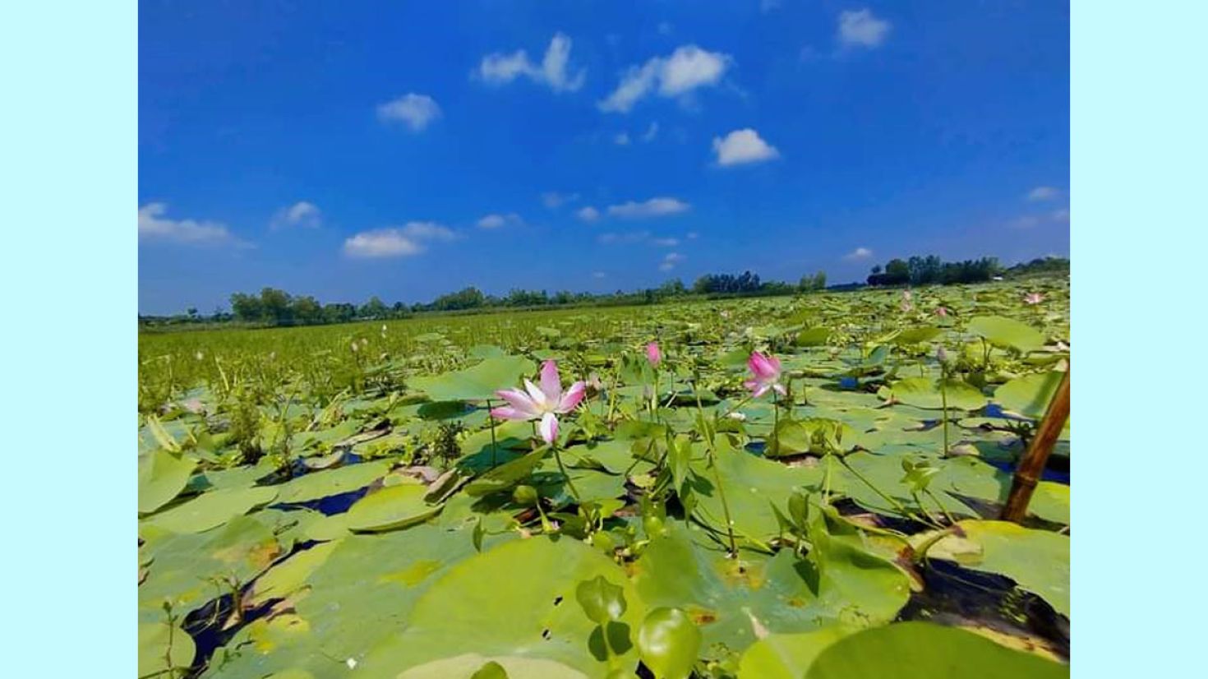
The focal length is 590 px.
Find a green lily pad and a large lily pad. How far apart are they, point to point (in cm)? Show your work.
Green lily pad: pixel (928, 656), depth ≈ 64.9 cm
Large lily pad: pixel (767, 588), depth ≈ 101.3 cm
Gap in the image plane ≈ 10.9 cm
Depth gap = 101.3 - 64.9 = 36.4 cm
Total distance = √(gap in the image plane² + depth gap²) = √(10.9² + 36.4²) = 38.0 cm
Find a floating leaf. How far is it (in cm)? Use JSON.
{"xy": [513, 603], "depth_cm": 92.5}
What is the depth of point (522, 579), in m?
0.954
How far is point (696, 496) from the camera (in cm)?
131.2
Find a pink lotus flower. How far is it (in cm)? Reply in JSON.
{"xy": [541, 401], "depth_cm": 123.4}
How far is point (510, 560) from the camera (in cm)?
97.9
